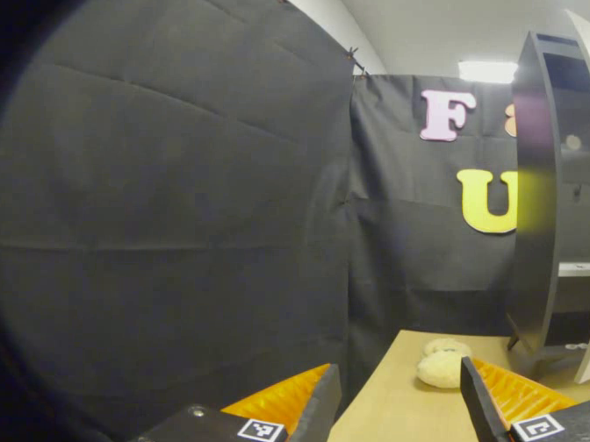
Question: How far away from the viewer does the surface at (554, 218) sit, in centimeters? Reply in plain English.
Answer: The camera is separated from the surface at (554, 218) by 36.8 centimeters.

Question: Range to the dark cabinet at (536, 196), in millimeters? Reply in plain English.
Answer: Seen from the camera, the dark cabinet at (536, 196) lies at a depth of 480 millimeters.

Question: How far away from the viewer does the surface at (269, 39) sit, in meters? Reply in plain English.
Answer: The camera sees the surface at (269, 39) at a depth of 0.893 meters.

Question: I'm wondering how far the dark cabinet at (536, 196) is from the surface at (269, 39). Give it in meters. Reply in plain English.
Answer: The surface at (269, 39) and the dark cabinet at (536, 196) are 1.110 meters apart.

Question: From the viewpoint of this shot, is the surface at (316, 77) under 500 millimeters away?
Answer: No.

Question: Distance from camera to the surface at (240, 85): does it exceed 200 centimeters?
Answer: No.

